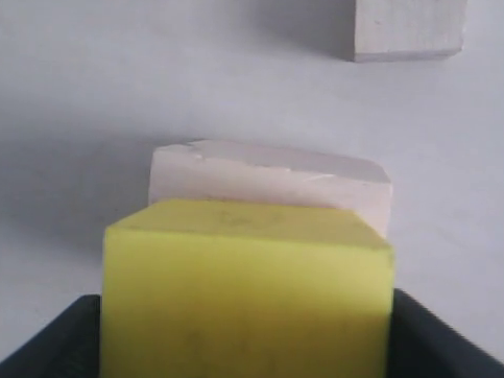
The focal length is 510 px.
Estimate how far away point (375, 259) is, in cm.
10.2
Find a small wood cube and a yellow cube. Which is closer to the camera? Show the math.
Small wood cube: at (412, 3), depth ~ 19.2 cm
Yellow cube: at (246, 323), depth ~ 10.3 cm
Depths: 10.3 < 19.2
Answer: yellow cube
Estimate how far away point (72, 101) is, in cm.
27.1
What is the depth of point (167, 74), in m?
0.258
